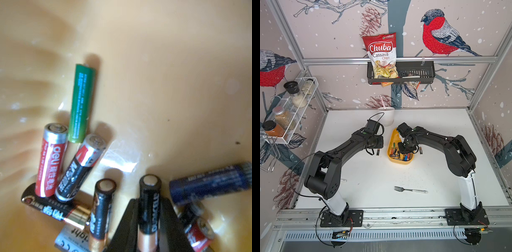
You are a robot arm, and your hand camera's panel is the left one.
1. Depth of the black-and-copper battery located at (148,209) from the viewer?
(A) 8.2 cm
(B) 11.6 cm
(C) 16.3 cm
A
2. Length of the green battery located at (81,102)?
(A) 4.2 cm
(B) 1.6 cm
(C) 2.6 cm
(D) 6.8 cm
A
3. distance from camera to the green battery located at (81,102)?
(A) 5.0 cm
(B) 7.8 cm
B
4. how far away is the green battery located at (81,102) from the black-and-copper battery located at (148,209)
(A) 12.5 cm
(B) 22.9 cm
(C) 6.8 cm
C
